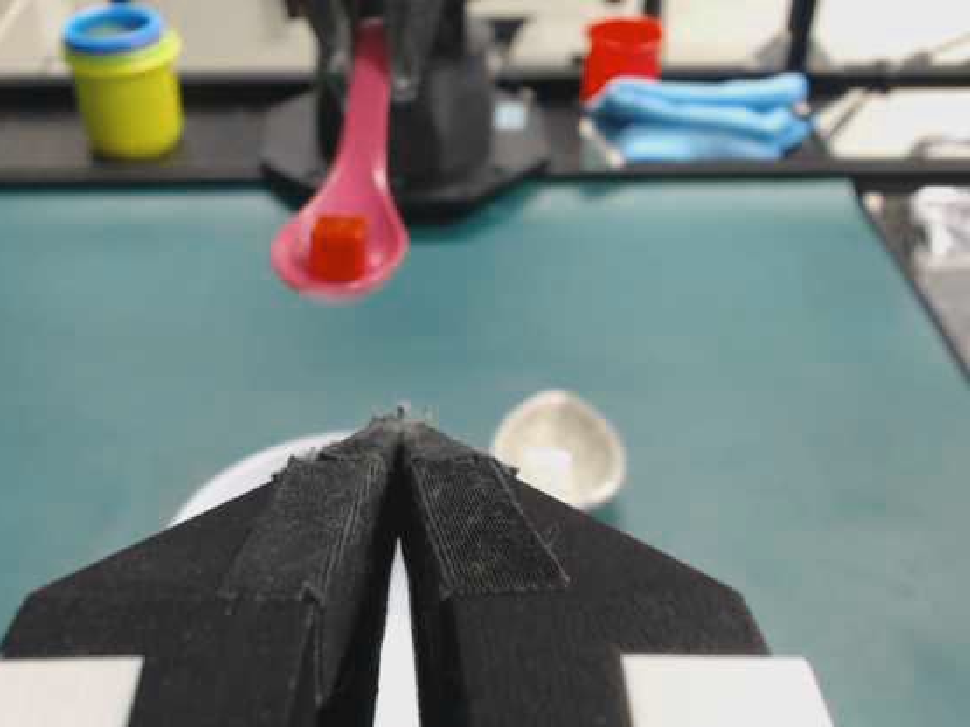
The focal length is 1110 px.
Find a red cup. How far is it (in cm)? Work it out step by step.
Pixel: (623, 53)
Edge pixels: (588, 57), (659, 57)
Size in the image = 659 - 588 = 71 px
Physical size ≈ 5.7 cm
Depth = focal length * physical size / size in the image = 1110 * 5.7 / 71 = 89.1 cm
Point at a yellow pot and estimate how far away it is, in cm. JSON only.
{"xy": [124, 79], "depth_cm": 78.8}
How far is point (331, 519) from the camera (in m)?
0.082
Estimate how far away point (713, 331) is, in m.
0.651
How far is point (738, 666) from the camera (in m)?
0.061
